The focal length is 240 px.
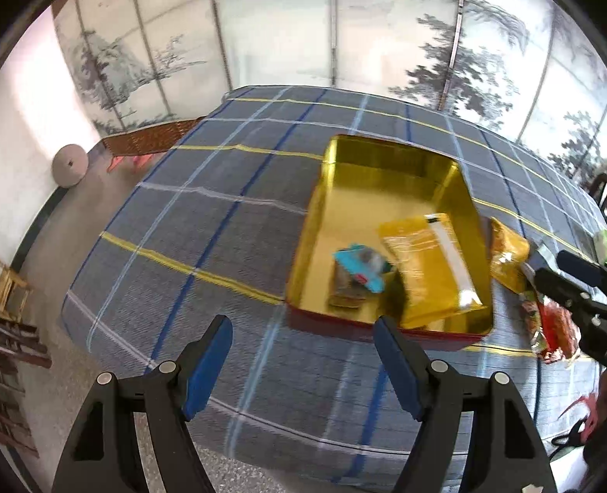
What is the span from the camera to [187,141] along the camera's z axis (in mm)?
397

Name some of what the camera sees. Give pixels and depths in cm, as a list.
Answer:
- yellow pack [428, 272]: 16.2 cm
- plaid cloth [211, 210]: 28.3 cm
- tin [335, 202]: 28.0 cm

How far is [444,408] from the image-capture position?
49mm

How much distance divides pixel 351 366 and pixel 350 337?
1.00 inches

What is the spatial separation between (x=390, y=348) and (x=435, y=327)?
0.140 m

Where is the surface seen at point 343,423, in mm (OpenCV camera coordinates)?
(32, 139, 149)

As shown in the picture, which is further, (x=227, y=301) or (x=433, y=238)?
(x=227, y=301)

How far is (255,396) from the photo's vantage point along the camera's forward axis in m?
0.165

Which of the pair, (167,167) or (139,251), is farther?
(167,167)

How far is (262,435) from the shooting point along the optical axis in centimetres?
14.5

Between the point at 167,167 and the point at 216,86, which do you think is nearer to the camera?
the point at 167,167

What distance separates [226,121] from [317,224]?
0.343 metres

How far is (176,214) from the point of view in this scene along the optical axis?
0.282 m

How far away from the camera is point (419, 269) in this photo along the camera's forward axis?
0.165 metres

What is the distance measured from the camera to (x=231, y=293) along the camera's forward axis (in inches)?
8.59

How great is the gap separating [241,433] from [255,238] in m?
0.194

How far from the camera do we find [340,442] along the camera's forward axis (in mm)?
139

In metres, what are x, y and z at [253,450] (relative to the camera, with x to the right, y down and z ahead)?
(-0.041, 0.164, 0.137)
